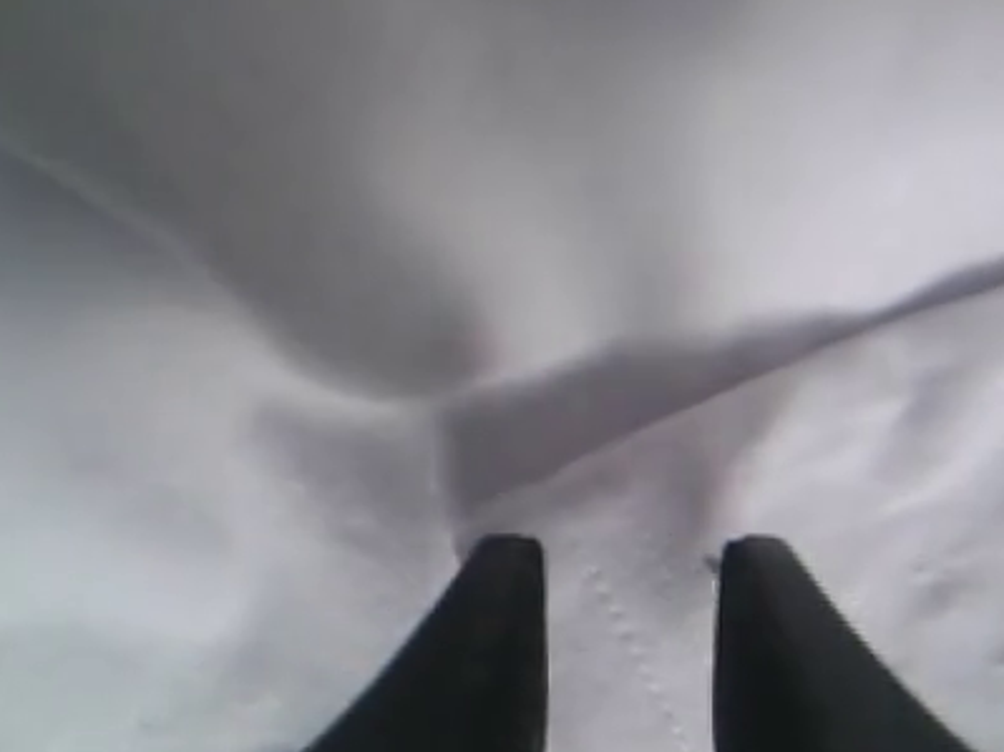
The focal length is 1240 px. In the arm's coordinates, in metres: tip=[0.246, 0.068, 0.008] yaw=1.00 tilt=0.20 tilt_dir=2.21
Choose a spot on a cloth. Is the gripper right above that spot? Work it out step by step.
Cloth: at (315, 94)
Spot straight below the gripper: (611, 554)
Gap right in the image ≈ -0.031 m
Gap up in the image ≈ 0.048 m
Image right, in the arm's axes = (cos(yaw), sin(yaw)) = (cos(1.00), sin(1.00)) = (0.540, 0.841)
Image up, in the arm's axes = (-sin(yaw), cos(yaw)) = (-0.841, 0.540)
Move = gap right * image right + gap up * image up = -0.031 * (0.540, 0.841) + 0.048 * (-0.841, 0.540) = (-0.057, 0.000) m
New position = tip + move = (0.246, 0.068) + (-0.057, 0.000) = (0.189, 0.068) m
Length of the move = sqrt((-0.057)^2 + 0.000^2) = 0.057 m
Lined up (within 0.02 m)? 0.057 >= 0.02, so no
